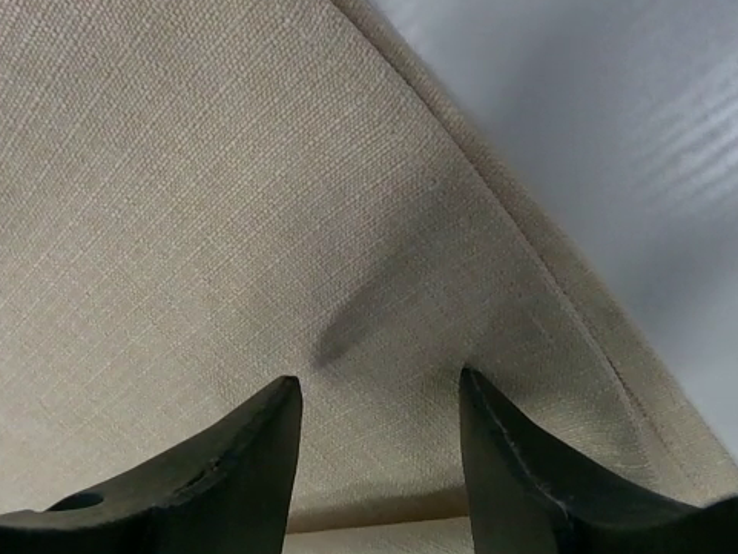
How far away from the viewer does the surface at (x=195, y=447) sit? I need it in millimeters. Roughly is fine.
about 98 mm
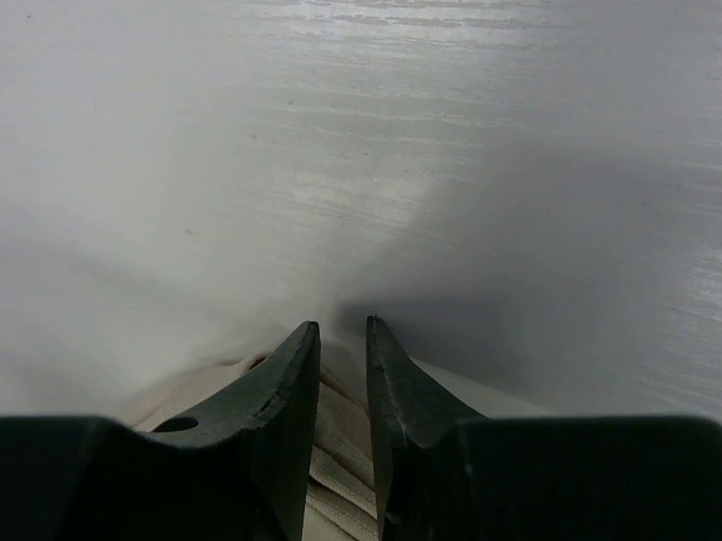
How far away from the viewer does the surface at (x=565, y=332) sit? I need it in millimeters. Roughly is fine.
about 123 mm
